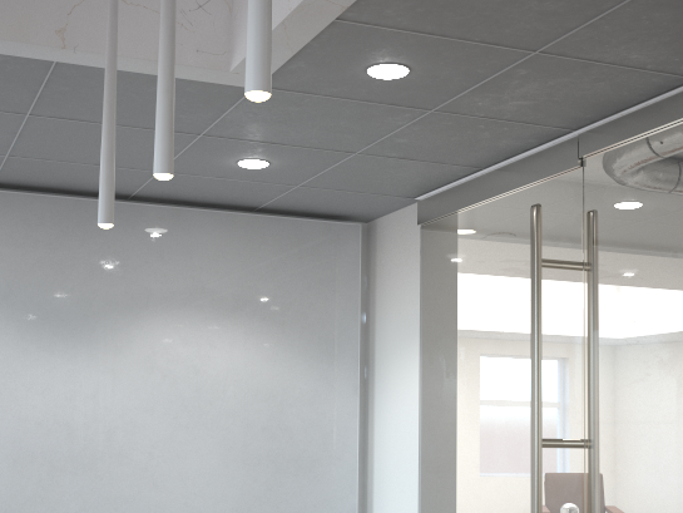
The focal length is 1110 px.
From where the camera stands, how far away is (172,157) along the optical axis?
3.86 meters

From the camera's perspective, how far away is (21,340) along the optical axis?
305 inches

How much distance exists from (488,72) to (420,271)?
114 inches

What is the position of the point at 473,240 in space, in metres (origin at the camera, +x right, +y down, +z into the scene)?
(0.88, -0.10, 7.50)

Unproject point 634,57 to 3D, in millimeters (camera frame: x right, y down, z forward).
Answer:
(1339, -906, 5229)

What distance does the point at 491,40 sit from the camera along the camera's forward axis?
5.03 meters

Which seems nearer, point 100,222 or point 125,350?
point 100,222

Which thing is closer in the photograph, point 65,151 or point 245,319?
point 65,151

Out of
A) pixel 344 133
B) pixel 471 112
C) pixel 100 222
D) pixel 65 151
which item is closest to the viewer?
pixel 100 222

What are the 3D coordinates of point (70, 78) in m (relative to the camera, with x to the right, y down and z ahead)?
(-1.35, -0.89, 5.58)

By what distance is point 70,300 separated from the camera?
7.92m

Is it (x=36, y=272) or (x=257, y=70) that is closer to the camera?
(x=257, y=70)

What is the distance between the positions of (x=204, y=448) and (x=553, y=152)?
3.38 meters

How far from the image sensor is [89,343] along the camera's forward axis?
7.93 meters

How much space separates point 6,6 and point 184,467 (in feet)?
13.3

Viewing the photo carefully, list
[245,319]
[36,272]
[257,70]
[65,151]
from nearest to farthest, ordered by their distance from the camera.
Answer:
1. [257,70]
2. [65,151]
3. [36,272]
4. [245,319]

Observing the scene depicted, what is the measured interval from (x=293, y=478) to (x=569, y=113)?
146 inches

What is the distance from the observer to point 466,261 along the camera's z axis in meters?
7.55

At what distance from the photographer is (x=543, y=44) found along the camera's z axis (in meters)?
5.07

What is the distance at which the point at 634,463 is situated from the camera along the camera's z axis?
5.76m

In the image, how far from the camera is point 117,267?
319 inches

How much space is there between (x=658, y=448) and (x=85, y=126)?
361 cm

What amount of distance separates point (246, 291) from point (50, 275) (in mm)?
1475
